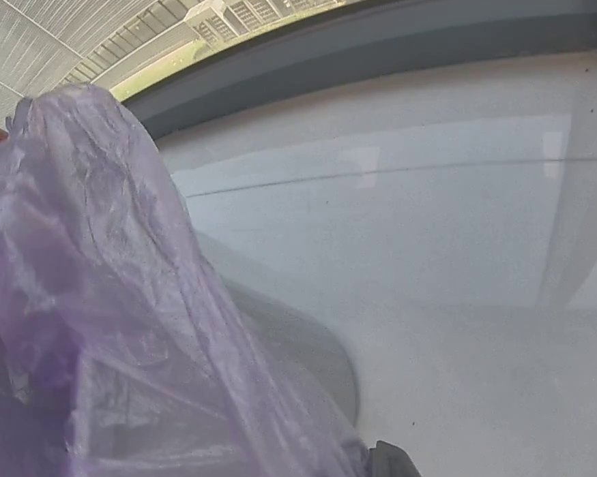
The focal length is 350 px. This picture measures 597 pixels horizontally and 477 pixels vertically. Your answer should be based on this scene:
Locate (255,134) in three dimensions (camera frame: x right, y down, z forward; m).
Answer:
(-0.064, -0.149, 0.513)

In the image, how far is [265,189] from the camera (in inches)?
17.93

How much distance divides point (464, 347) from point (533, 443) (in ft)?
0.312

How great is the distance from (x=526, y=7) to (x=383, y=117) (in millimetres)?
202

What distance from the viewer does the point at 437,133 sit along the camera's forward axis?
350 mm

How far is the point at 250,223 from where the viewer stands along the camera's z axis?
1.467 ft

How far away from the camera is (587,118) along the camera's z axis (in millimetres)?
261

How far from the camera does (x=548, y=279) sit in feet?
0.785

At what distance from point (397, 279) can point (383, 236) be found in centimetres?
4.7

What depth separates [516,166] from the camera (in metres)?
0.288

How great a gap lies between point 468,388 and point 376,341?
3.67 inches

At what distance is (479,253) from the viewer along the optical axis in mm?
281

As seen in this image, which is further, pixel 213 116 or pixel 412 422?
pixel 213 116

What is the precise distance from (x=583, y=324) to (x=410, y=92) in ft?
1.026

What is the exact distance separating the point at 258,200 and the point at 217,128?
0.201m

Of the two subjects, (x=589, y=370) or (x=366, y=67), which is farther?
(x=366, y=67)

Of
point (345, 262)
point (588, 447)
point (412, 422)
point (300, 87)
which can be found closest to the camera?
point (588, 447)

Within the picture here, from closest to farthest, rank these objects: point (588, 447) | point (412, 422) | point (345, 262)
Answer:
point (588, 447)
point (412, 422)
point (345, 262)

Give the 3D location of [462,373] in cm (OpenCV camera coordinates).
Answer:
(13.1, 11.0, 25.4)

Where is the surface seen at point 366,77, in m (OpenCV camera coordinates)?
(0.082, -0.210, 0.436)

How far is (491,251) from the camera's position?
275 millimetres

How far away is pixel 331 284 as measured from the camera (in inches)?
14.03

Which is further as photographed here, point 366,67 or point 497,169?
point 366,67
